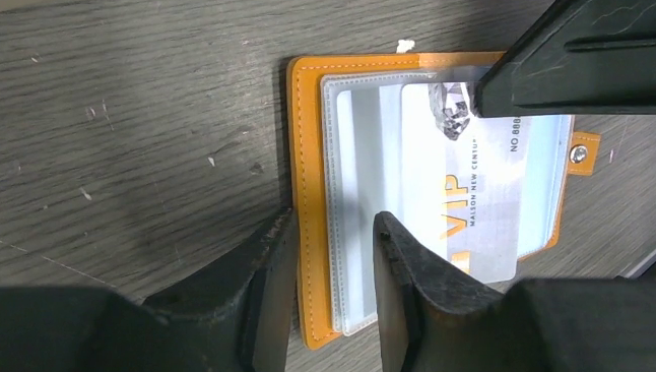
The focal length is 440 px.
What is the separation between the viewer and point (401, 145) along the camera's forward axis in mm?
160

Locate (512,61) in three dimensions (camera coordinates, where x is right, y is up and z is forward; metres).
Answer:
(0.066, 0.044, 0.153)

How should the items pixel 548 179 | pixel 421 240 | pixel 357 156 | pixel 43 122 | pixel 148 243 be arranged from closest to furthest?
1. pixel 43 122
2. pixel 148 243
3. pixel 357 156
4. pixel 421 240
5. pixel 548 179

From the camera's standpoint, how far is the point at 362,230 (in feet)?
0.531

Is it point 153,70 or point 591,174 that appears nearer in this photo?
point 153,70

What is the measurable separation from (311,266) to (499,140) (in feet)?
0.313

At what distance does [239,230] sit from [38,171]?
2.28 inches

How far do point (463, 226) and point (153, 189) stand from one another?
123mm

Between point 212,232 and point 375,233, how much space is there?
0.051 m

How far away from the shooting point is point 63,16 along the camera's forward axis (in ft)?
0.348

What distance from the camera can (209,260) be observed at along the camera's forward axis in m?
0.141

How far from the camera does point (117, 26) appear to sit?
0.369 ft

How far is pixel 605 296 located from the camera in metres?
0.034

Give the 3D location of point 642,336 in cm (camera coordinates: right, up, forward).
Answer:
(2.3, -1.1, 3.2)

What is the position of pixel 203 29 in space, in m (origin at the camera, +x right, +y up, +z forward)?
(-0.035, 0.044, 0.124)

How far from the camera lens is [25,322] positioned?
0.034 metres

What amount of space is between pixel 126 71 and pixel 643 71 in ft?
0.544

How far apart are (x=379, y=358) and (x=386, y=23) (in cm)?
13.9

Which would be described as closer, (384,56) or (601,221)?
(384,56)

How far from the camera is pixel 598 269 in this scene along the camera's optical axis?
0.951 feet

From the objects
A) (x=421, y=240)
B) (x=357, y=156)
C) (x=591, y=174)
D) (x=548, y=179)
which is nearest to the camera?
(x=357, y=156)

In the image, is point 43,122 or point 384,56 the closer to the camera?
point 43,122

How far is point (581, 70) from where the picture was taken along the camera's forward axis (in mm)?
150
